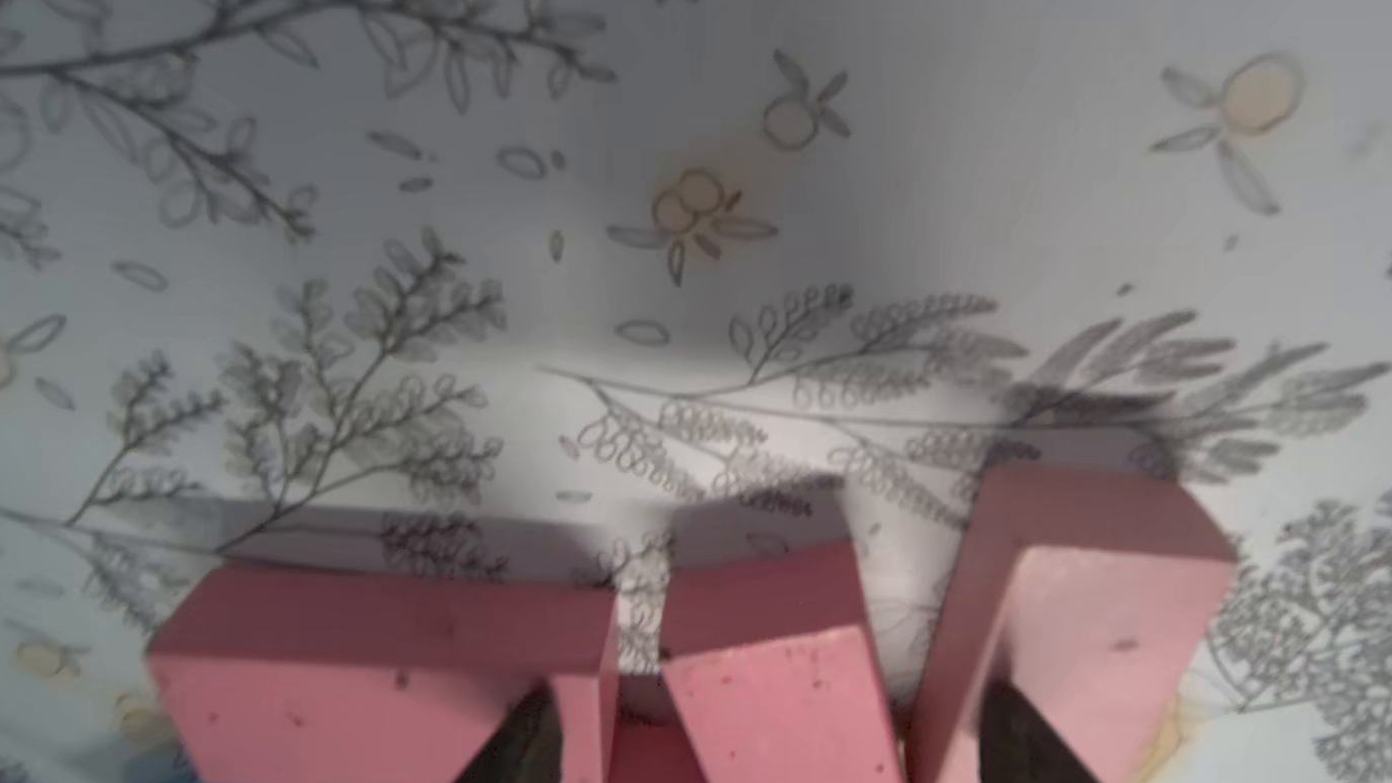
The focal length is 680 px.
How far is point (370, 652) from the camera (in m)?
0.092
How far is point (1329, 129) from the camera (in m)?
0.076
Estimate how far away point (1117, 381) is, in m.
0.090
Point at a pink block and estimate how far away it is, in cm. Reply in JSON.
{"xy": [768, 640], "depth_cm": 9.1}
